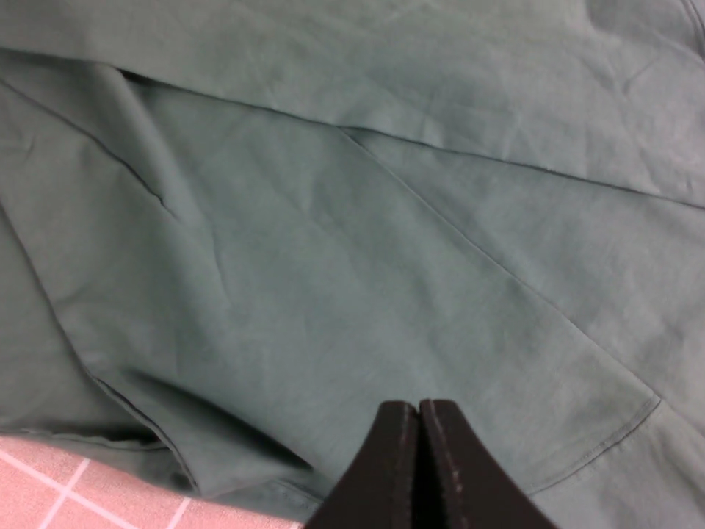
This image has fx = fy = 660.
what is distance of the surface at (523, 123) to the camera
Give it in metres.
0.355 m.
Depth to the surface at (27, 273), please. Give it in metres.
0.329 m.
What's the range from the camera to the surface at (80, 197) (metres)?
0.334 m.
